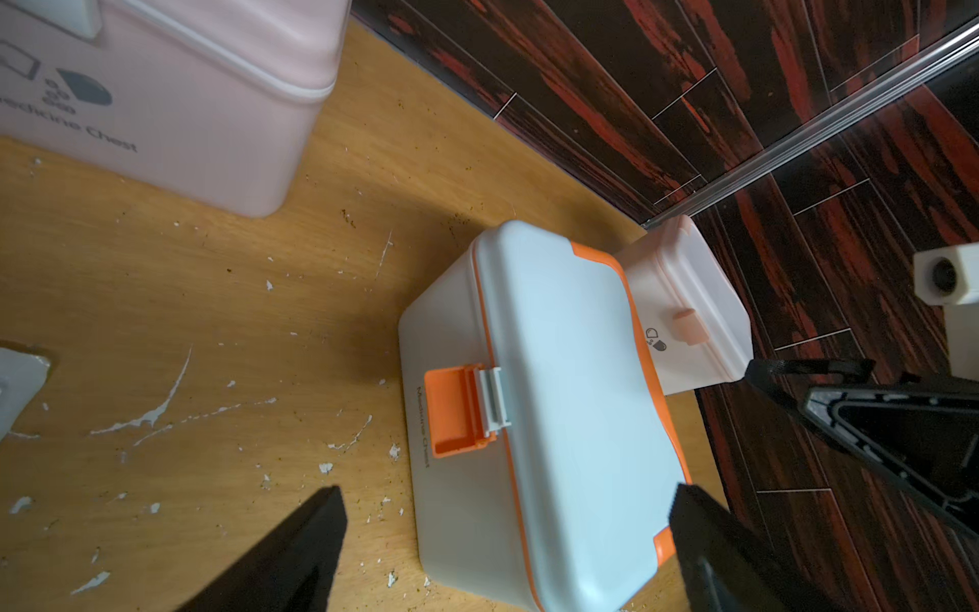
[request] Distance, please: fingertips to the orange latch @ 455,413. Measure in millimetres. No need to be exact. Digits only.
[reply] 109
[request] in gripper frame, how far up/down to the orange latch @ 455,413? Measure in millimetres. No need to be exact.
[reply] down: 53
